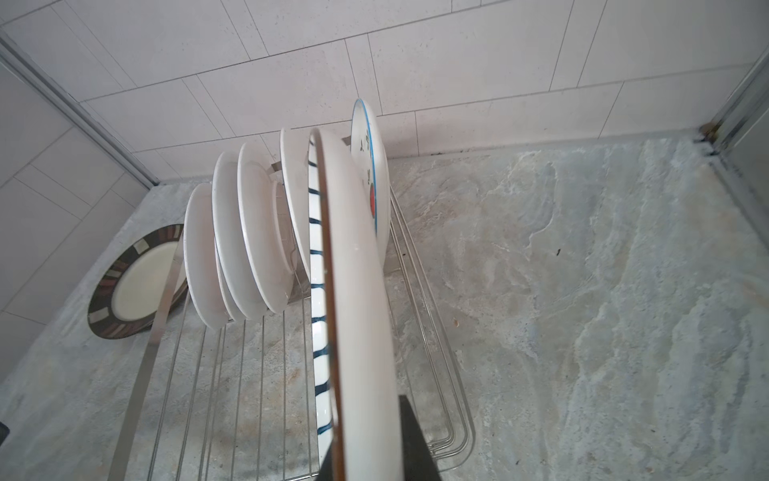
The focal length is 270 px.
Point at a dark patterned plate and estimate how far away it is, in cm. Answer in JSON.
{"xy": [110, 326], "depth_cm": 45.9}
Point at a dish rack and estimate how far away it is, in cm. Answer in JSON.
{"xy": [220, 421], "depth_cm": 35.2}
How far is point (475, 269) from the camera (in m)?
0.377
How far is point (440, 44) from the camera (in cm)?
40.5
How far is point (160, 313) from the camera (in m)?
0.329
